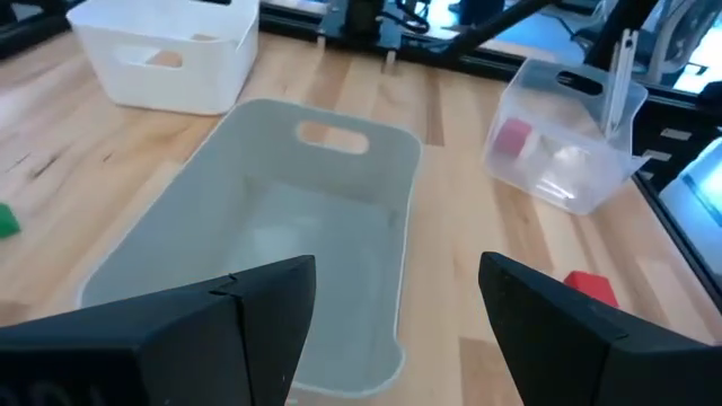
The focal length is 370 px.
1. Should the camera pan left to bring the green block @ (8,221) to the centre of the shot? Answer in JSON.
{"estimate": "yes"}
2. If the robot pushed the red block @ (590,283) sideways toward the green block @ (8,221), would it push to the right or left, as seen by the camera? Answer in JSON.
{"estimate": "left"}
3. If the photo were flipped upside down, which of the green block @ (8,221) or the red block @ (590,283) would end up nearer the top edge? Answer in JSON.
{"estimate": "the red block"}
